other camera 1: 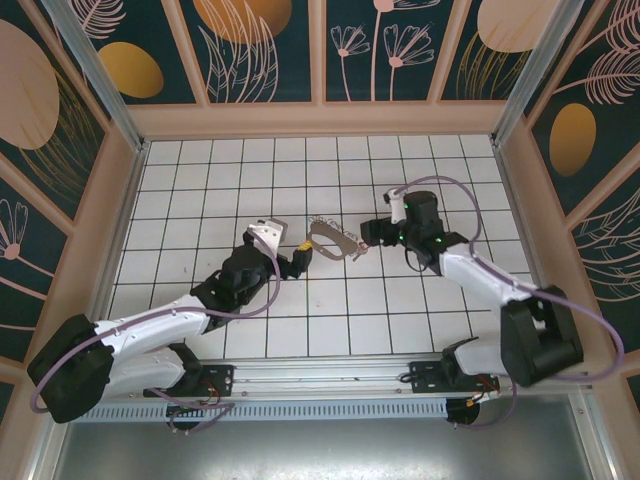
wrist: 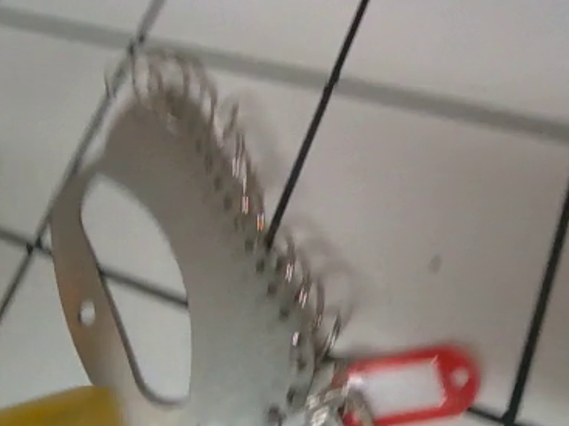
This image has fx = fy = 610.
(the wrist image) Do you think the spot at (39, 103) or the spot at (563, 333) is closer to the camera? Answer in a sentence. In the comparison between the spot at (39, 103) and the spot at (563, 333), the closer to the camera is the spot at (563, 333).
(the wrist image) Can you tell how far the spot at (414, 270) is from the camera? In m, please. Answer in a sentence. As far as I can tell, the spot at (414, 270) is 0.210 meters from the camera.
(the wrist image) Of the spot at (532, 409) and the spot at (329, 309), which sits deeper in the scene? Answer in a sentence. Measured from the camera, the farther of the spot at (532, 409) and the spot at (329, 309) is the spot at (329, 309).
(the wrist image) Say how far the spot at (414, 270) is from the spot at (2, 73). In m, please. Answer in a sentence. The distance from the spot at (414, 270) to the spot at (2, 73) is 0.225 meters.
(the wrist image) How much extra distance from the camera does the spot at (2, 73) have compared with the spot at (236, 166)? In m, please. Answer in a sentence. From the camera, the spot at (2, 73) is more distant than the spot at (236, 166) by 0.063 meters.
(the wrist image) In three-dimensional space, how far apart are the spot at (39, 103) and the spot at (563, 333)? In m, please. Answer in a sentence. As the crow flies, the spot at (39, 103) to the spot at (563, 333) is 0.246 meters.
